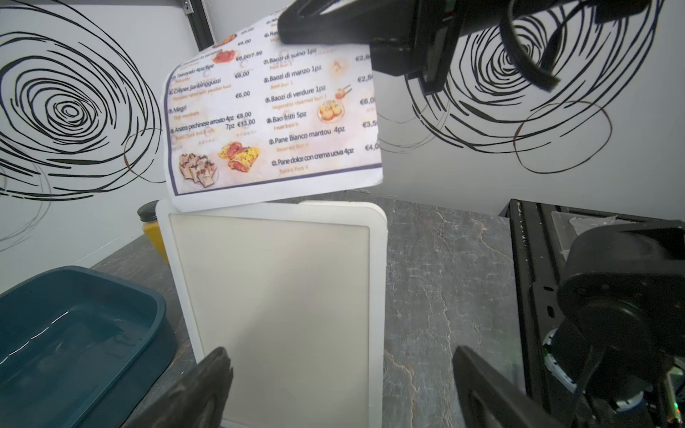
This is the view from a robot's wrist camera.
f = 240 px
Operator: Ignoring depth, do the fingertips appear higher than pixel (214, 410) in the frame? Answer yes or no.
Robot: Yes
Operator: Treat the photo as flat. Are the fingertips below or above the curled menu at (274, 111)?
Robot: Below
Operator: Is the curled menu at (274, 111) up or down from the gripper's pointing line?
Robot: Up
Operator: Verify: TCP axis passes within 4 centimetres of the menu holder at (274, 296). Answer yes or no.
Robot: No
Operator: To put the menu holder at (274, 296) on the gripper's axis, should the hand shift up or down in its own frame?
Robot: Down
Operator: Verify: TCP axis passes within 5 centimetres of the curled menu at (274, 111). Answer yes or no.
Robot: No
